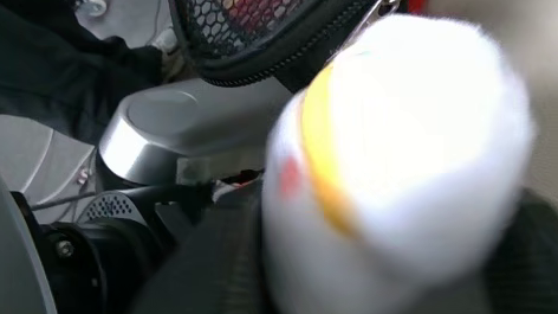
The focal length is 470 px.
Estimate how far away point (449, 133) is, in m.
0.06
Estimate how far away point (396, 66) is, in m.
0.07
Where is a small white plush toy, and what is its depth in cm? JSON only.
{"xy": [398, 157], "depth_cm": 6.4}
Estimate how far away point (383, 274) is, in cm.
6.8
